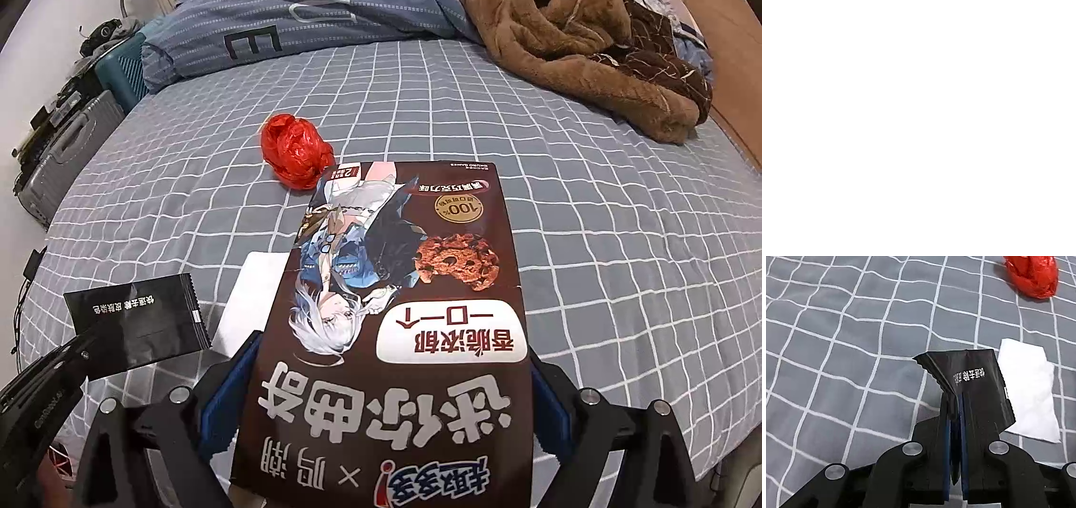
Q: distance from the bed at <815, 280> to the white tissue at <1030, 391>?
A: 27.3 cm
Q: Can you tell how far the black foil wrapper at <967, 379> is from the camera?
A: 13.5 cm
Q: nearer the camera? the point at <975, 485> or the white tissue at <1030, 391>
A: The point at <975, 485>
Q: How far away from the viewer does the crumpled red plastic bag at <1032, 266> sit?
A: 24.1 cm
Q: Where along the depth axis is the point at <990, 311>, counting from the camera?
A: 26.0 cm
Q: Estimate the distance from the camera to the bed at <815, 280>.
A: 26.6 cm
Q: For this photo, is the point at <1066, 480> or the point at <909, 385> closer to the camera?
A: The point at <1066, 480>
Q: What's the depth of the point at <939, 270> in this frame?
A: 28.4 cm
